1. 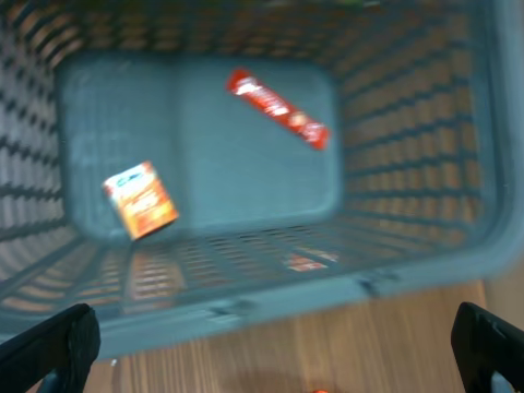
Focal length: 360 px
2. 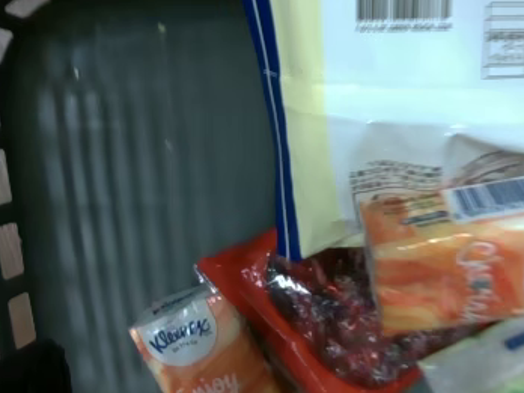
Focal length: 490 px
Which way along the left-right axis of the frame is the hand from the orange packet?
left

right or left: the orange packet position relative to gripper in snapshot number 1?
left

